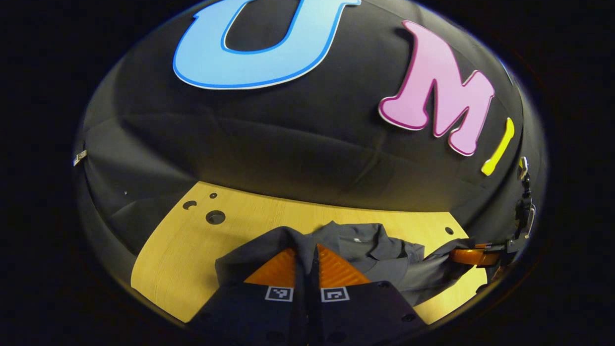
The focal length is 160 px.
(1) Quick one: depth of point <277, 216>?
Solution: Its depth is about 40.0 centimeters.
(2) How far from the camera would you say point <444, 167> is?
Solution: I'd estimate 30.2 centimeters.
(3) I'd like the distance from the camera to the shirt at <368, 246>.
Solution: That's 34.1 centimeters.
